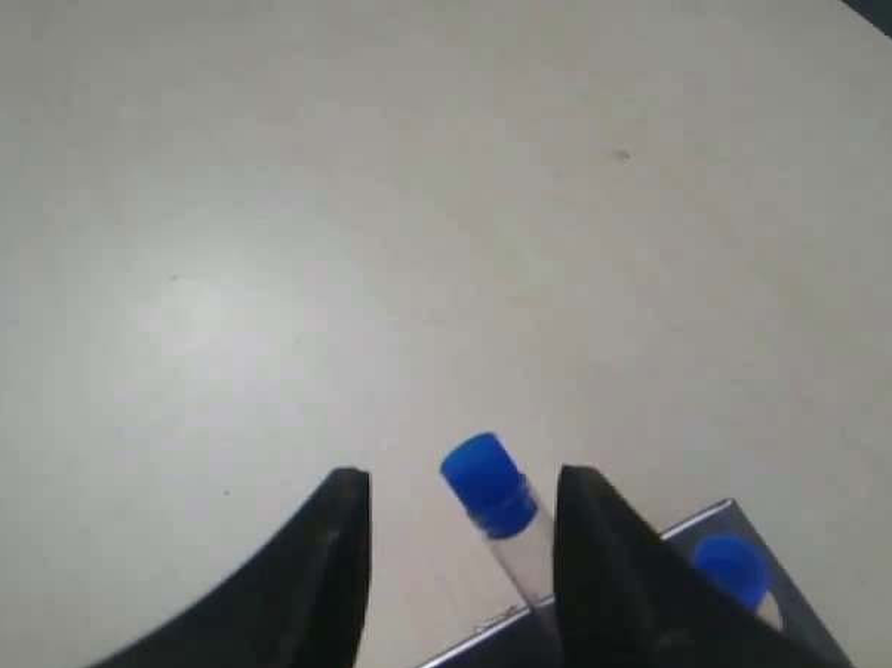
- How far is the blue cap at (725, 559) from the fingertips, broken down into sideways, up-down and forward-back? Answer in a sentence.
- For the tool tip to get to the blue cap at (725, 559), move it 4.2 centimetres to the right, 0.4 centimetres down and 0.5 centimetres back.
